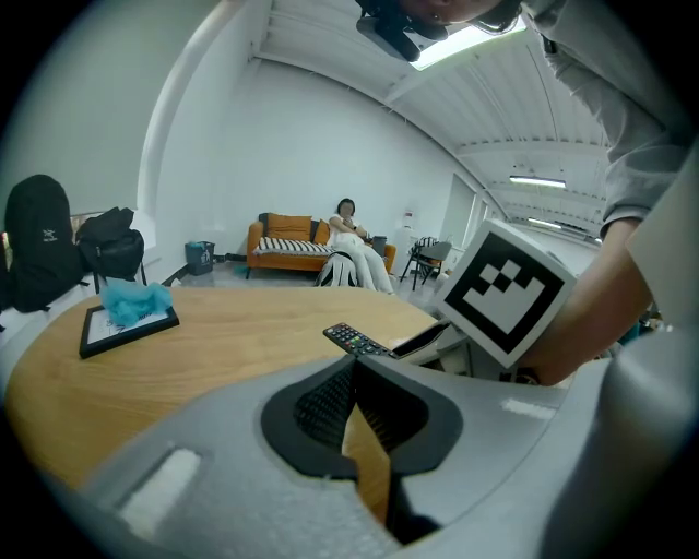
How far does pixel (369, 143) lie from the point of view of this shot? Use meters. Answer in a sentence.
The range from the camera to pixel (369, 143) is 2.07 m.
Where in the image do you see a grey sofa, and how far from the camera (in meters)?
I don't see the grey sofa anywhere in the frame.
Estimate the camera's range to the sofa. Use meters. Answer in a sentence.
The distance between the lens and the sofa is 1.88 m.
